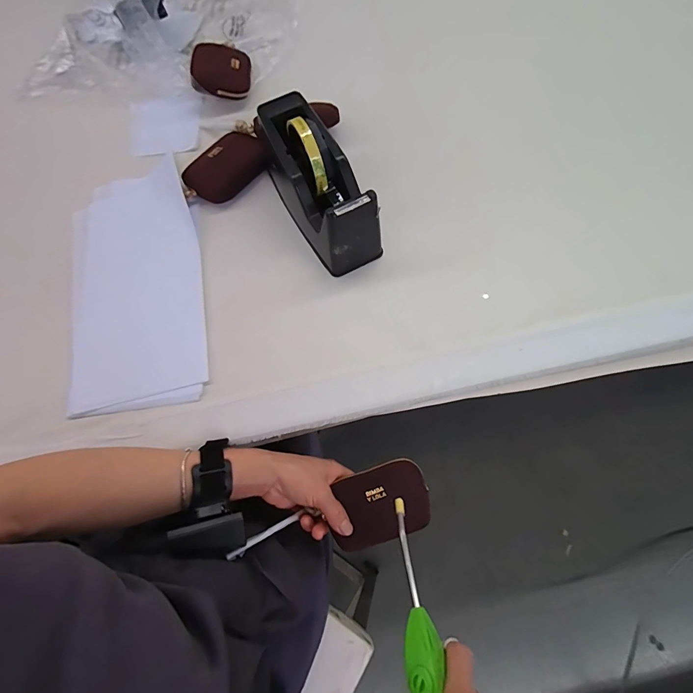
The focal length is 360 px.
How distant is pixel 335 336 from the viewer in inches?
16.58

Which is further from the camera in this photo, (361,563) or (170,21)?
(361,563)

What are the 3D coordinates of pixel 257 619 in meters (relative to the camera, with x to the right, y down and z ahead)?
(-0.081, 0.249, 0.330)

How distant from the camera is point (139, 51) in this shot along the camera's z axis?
1.831 feet

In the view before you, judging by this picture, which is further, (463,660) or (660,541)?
(660,541)

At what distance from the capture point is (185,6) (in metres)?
0.642

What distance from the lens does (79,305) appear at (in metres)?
0.443

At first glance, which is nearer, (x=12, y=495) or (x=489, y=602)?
(x=12, y=495)

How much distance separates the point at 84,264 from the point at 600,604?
129.5 cm

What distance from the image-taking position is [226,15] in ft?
2.005

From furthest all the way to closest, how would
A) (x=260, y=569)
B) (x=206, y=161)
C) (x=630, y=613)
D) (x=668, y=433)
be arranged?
(x=668, y=433) → (x=630, y=613) → (x=206, y=161) → (x=260, y=569)

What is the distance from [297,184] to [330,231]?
79mm

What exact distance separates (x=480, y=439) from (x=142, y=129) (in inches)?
40.35

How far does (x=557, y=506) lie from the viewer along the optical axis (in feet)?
3.353

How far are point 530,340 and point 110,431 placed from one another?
17.87 inches

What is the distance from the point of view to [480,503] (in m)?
1.101

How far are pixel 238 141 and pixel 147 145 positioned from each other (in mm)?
209

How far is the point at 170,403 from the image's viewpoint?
1.263ft

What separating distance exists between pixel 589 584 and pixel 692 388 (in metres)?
0.603

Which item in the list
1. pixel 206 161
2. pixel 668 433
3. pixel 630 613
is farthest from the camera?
pixel 668 433

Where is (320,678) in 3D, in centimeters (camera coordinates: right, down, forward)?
(-3.3, 41.9, 45.7)

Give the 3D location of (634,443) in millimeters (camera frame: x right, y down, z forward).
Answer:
(820, 276, 1028)

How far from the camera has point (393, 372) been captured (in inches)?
15.15
